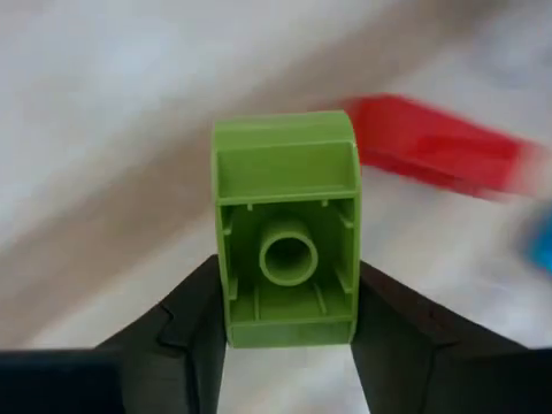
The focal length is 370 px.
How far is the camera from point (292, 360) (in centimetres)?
17.0

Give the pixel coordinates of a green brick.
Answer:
[285, 244]

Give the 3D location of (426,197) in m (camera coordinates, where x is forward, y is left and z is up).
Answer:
(0.171, -0.067, 0.004)

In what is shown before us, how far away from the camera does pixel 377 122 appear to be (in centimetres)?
13.6

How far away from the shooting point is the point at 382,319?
0.251 ft

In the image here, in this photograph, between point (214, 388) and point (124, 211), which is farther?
point (124, 211)

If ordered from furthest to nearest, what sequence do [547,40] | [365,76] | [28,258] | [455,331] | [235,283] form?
[547,40]
[365,76]
[28,258]
[235,283]
[455,331]

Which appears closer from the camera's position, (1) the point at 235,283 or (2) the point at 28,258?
(1) the point at 235,283

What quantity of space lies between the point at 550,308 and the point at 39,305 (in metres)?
0.25

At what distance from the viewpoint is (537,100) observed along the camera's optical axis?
17.7 cm

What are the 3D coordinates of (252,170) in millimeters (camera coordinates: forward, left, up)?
(82, 5, 8)

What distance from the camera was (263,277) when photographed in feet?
0.32

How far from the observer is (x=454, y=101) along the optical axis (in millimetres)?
165

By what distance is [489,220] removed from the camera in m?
0.18

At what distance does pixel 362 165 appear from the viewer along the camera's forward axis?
0.520 feet

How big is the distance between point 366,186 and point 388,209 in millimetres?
16

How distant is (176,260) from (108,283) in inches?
1.07
